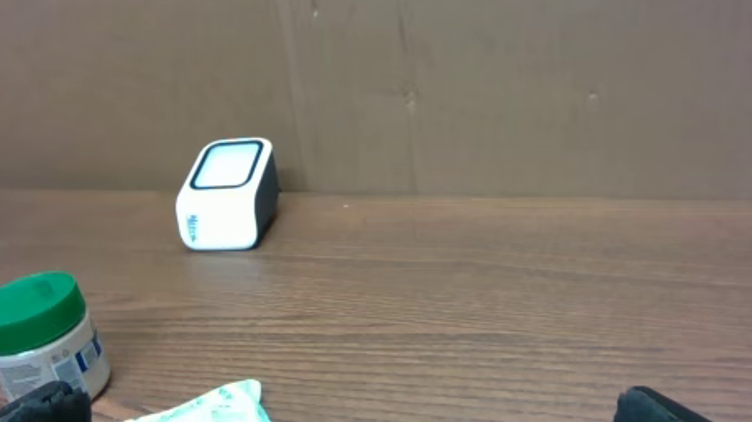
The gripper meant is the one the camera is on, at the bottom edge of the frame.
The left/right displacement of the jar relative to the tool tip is 212 millimeters left.
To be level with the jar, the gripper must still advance 205 millimeters.
